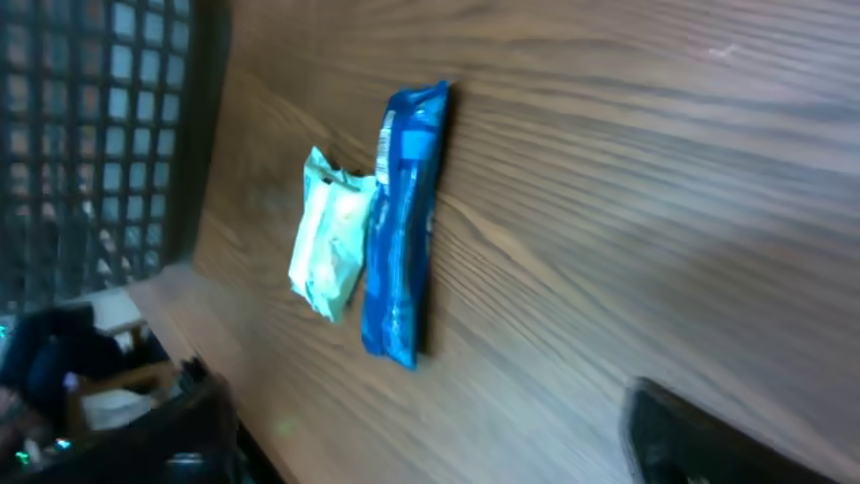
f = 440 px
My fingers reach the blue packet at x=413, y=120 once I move 0 inches left, 1 inch up and 8 inches forward.
